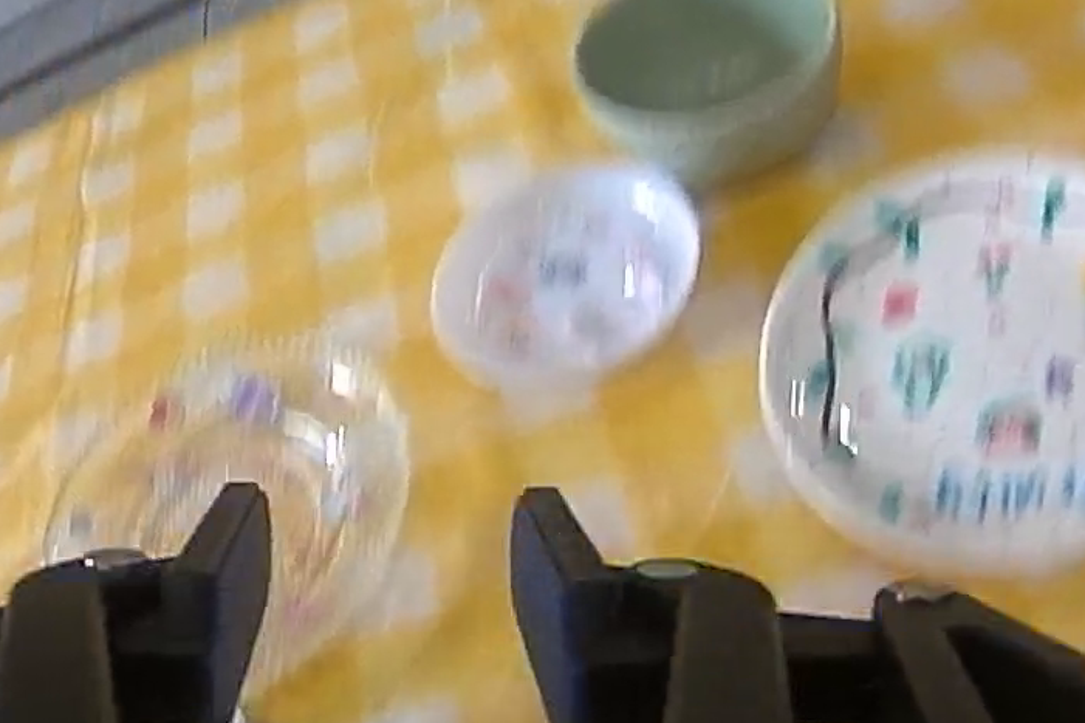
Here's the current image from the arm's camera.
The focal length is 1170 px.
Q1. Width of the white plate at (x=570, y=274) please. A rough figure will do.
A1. 92 mm.

